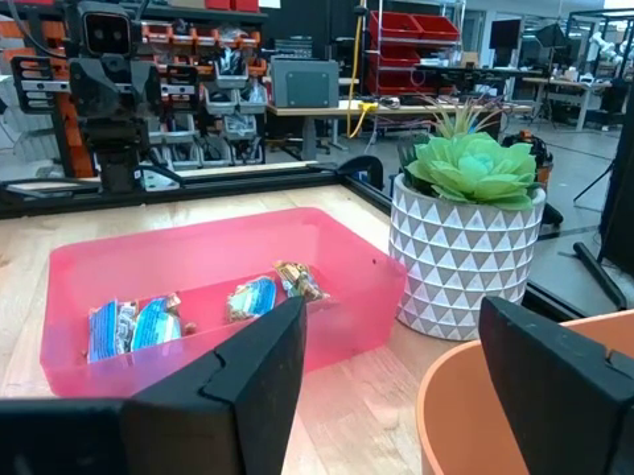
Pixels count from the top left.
the spot at 396,366 depth	33.5 cm
the spot at 624,256 distance from lens	215.9 cm
distance between the spot at 332,345 and the spot at 602,411	27.6 cm
the spot at 332,345 z distance from camera	32.7 cm
depth of the spot at 312,38	431.8 cm
